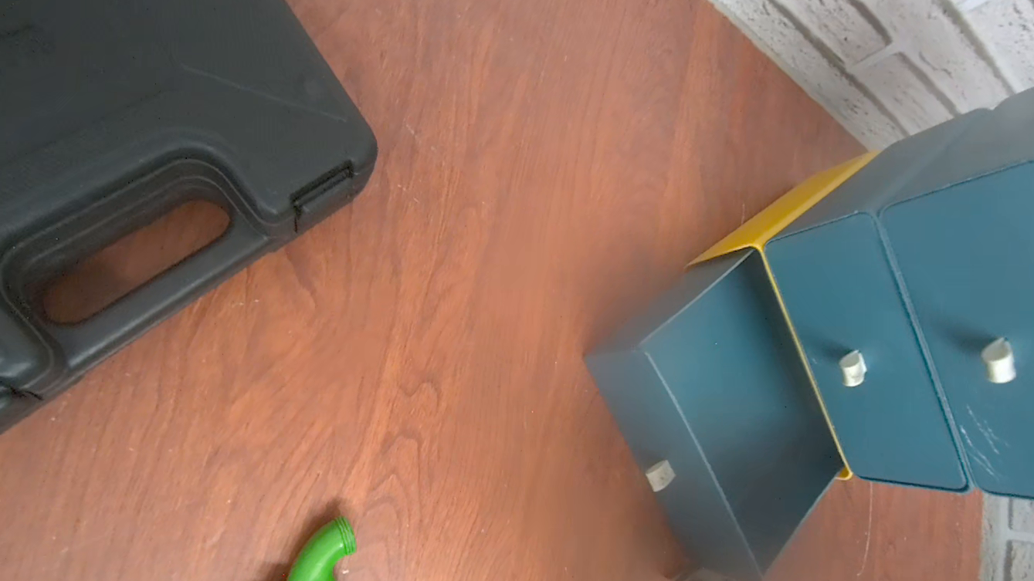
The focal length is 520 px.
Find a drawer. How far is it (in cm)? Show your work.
Pixel: (831, 269)
Opposite edges: (815, 227), (913, 485)
Size in the image = √((913 - 815)² + (485 - 227)²) = 276 px
Physical size ≈ 18.0 cm
Depth = focal length · physical size / size in the image = 520 · 18.0 / 276 = 33.9 cm
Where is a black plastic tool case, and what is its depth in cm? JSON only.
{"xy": [54, 64], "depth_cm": 20.1}
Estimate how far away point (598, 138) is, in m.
0.401
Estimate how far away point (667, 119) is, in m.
0.436
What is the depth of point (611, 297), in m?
0.395
